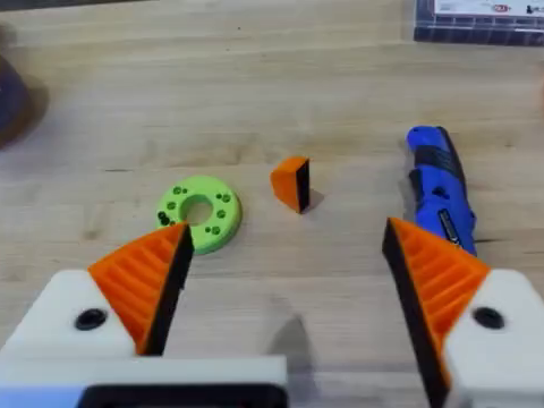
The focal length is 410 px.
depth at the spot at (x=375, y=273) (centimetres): 41.5
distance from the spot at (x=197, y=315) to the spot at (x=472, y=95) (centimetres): 41.1
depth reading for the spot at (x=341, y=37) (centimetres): 56.9
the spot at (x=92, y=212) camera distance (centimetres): 48.5
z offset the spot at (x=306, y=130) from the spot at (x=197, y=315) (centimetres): 8.8
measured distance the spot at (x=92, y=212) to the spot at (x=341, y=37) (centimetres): 39.7
